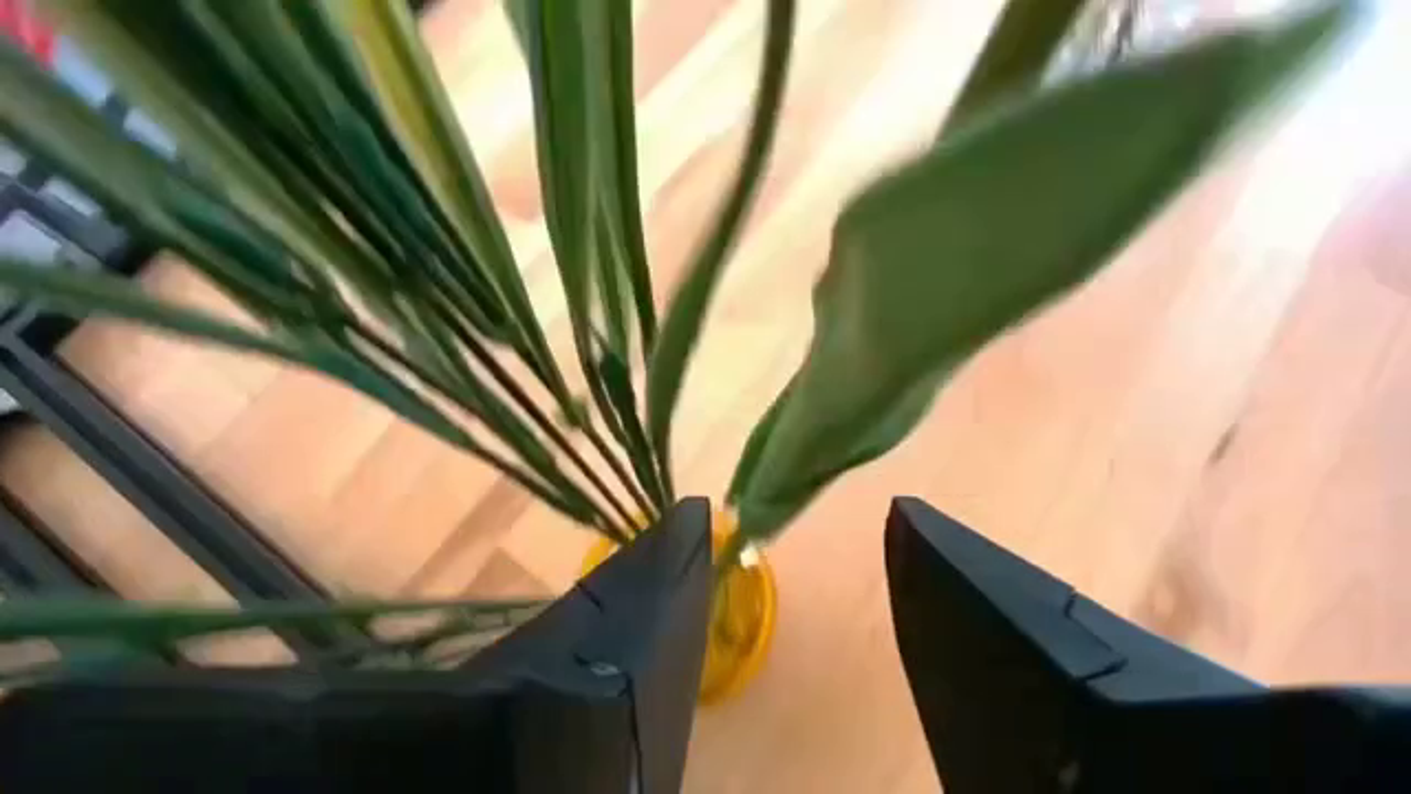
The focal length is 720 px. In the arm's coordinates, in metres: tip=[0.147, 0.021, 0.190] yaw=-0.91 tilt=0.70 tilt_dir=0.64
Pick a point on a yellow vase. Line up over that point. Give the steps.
Yellow vase: pixel (746, 647)
Spot straight below the gripper: (728, 614)
Offset right in the image: about 0.006 m
Offset up in the image: about -0.014 m
Image right, in the arm's axes = (cos(yaw), sin(yaw)) = (cos(-0.91), sin(-0.91)) = (0.614, -0.790)
Image up, in the arm's axes = (-sin(yaw), cos(yaw)) = (0.790, 0.614)
Move = offset right * image right + offset up * image up = 0.006 * (0.614, -0.790) + (-0.014) * (0.790, 0.614) = (-0.007, -0.013) m
New position = tip + move = (0.147, 0.021) + (-0.007, -0.013) = (0.140, 0.008) m
Length of the move = sqrt((-0.007)^2 + (-0.013)^2) = 0.015 m
Lined up already (within 0.02 m)? 0.015 < 0.02, so yes
